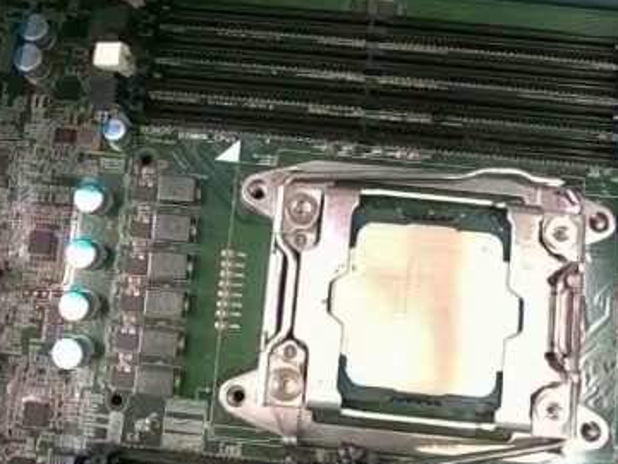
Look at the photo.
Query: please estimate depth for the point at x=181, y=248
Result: 187 millimeters
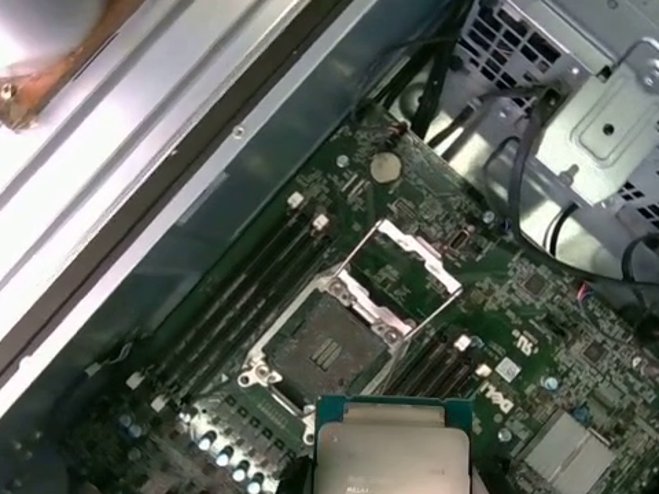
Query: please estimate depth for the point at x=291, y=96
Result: 209 millimeters
